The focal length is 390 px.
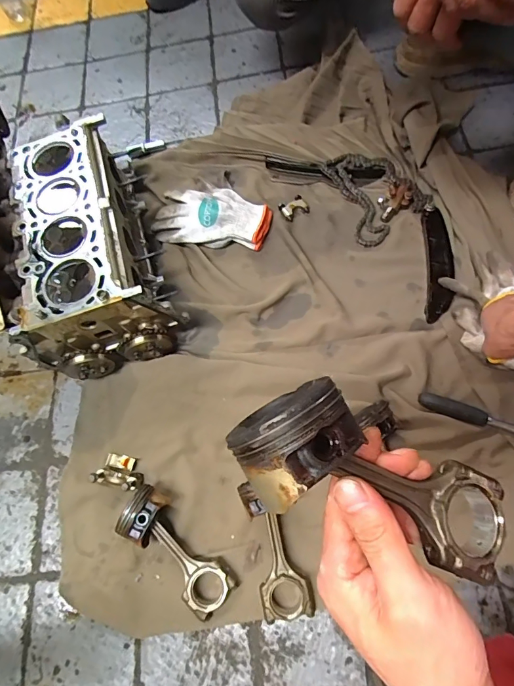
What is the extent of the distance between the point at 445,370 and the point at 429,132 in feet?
1.323

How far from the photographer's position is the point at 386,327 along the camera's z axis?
1.991ft

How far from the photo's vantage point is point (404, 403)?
0.558m

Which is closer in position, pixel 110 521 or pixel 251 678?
pixel 251 678

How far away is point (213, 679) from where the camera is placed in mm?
469

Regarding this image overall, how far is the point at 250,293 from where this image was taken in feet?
2.154

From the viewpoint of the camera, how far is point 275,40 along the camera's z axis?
0.782 m

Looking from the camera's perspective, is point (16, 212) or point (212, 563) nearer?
point (212, 563)

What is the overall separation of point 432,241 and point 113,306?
1.661 ft

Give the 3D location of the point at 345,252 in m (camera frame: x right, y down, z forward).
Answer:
(0.150, -0.154, 0.661)

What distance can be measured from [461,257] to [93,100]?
0.789 meters

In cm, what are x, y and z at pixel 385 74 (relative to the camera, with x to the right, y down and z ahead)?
(24.7, -51.5, 74.2)

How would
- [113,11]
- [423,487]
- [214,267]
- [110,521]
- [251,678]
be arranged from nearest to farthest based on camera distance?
[423,487] → [251,678] → [110,521] → [214,267] → [113,11]

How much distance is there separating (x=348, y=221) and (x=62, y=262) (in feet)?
1.523

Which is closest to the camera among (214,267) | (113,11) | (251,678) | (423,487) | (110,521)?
(423,487)

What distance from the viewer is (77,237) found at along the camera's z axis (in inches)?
20.61

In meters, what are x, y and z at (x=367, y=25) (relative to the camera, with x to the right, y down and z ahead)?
(0.225, -0.646, 0.789)

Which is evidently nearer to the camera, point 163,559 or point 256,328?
point 163,559

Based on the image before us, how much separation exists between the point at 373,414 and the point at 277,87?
26.20 inches

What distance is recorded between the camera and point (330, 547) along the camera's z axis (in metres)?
0.217

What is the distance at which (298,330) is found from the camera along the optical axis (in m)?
0.622

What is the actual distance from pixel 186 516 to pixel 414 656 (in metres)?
0.405

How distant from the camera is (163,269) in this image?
64.7 cm
